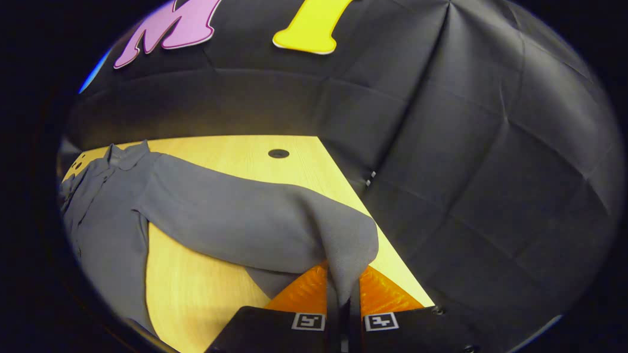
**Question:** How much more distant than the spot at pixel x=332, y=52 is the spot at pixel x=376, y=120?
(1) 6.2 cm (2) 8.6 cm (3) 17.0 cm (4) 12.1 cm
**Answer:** 3

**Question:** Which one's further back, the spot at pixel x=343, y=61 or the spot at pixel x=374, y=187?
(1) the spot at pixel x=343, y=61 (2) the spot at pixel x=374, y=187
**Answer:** 2

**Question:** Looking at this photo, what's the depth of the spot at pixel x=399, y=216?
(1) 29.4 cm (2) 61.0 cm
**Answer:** 2

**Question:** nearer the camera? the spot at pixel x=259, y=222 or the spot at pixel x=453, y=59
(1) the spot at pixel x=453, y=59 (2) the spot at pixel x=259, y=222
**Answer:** 2

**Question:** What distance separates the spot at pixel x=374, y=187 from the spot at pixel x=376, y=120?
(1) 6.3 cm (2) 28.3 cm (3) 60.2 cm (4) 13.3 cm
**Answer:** 2

